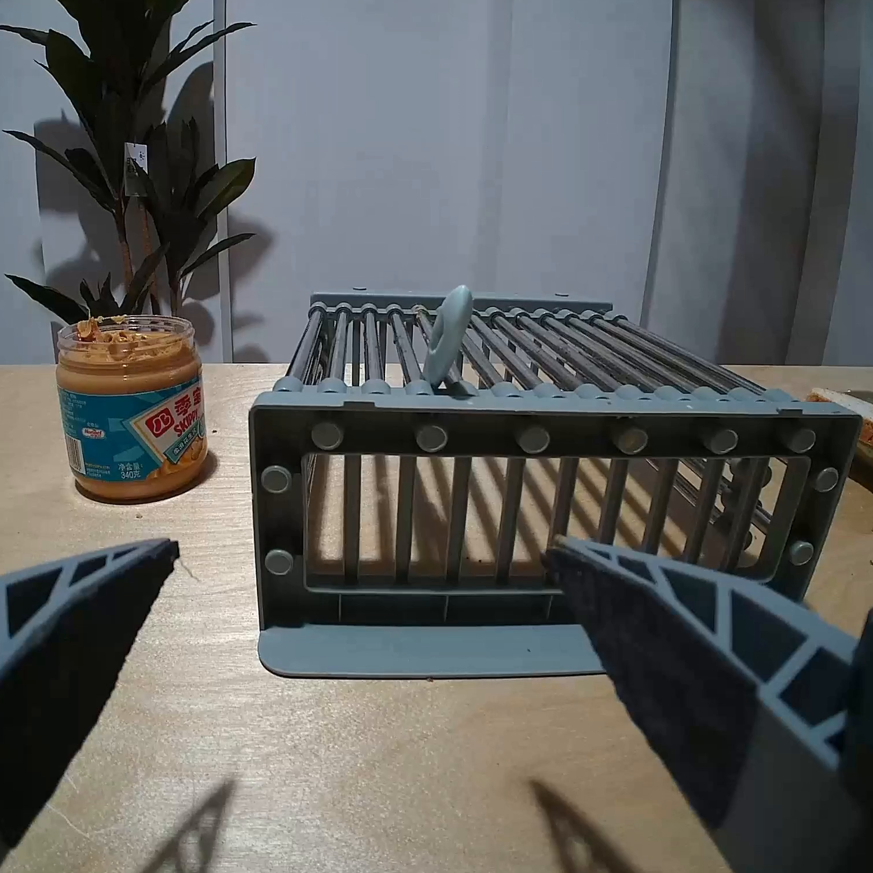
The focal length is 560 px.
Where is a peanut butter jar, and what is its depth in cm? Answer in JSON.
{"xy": [129, 374], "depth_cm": 27.1}
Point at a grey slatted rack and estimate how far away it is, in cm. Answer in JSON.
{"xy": [628, 390], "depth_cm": 20.8}
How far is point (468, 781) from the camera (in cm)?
14.8
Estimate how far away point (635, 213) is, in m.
1.643
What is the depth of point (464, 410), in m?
0.181
